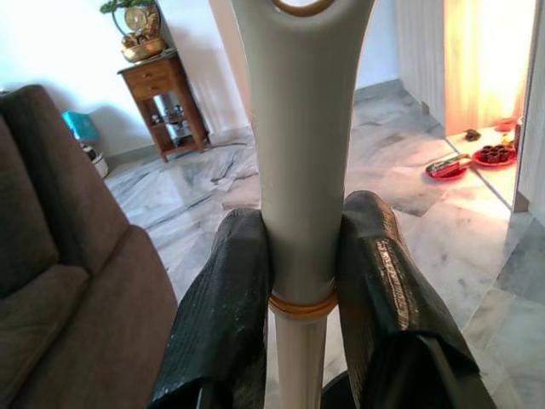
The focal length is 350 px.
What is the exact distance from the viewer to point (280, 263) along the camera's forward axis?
0.292 feet

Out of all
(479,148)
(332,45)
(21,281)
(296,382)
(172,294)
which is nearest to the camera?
(332,45)

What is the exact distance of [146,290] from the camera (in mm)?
814

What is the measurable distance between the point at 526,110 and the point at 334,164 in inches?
44.18

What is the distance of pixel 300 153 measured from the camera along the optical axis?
7.1 cm

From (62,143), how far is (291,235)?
2.762 ft

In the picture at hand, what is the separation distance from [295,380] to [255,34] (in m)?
0.12

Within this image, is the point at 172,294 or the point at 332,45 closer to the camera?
the point at 332,45

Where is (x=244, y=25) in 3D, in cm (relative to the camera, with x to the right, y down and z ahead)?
(-0.6, -3.3, 6.4)

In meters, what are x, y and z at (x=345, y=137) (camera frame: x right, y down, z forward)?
(0.015, -0.014, 0.075)

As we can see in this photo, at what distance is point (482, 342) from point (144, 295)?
0.79 m

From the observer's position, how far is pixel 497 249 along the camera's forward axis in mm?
1003

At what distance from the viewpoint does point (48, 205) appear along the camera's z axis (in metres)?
0.75

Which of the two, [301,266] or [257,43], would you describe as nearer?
[257,43]

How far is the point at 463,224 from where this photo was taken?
3.694ft

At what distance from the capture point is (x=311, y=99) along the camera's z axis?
0.213 ft

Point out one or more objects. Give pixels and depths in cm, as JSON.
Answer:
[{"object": "brush handle", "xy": [300, 154], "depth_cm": 7.1}]

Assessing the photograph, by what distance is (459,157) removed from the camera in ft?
4.48
